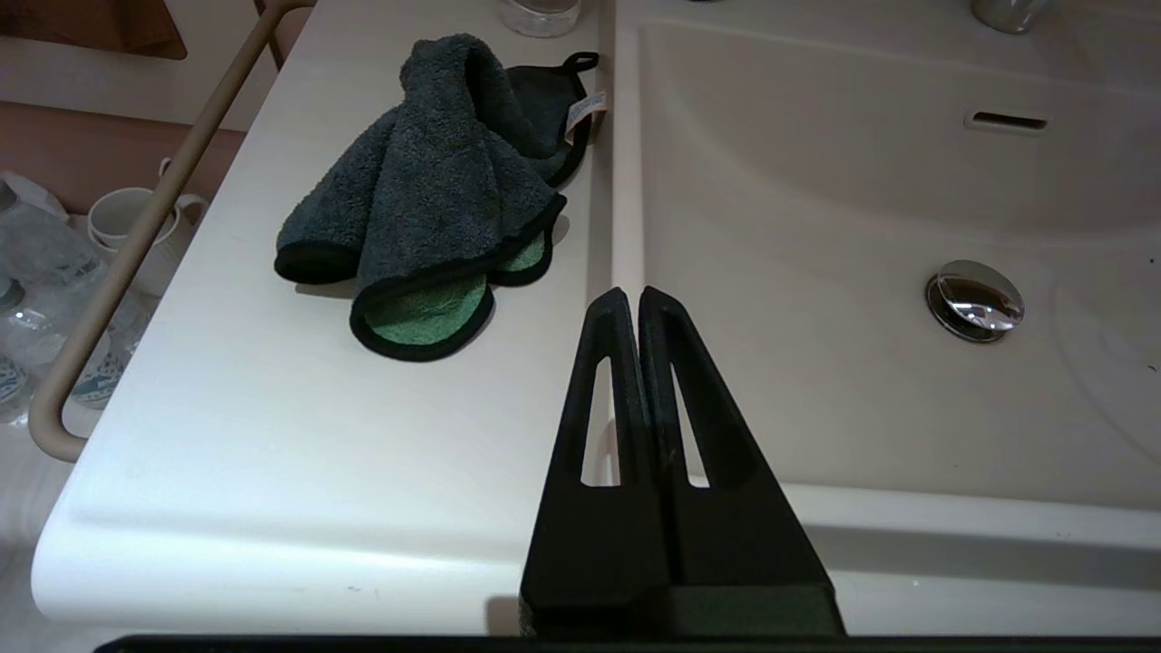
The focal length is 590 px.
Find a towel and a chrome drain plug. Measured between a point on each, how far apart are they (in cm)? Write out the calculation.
Towel: pixel (424, 219), depth ≈ 29.6 cm
Chrome drain plug: pixel (973, 297), depth ≈ 42.9 cm
Gap across the image ≈ 36.6 cm
Depth gap = 42.9 − 29.6 = 13.3 cm
Distance = √(gap across the image² + depth gap²) = √(36.6² + 13.3²) = 38.9 cm
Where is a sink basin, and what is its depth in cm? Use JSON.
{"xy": [876, 141], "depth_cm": 45.5}
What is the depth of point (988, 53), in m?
0.439
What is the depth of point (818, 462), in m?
0.336
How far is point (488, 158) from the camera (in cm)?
31.5
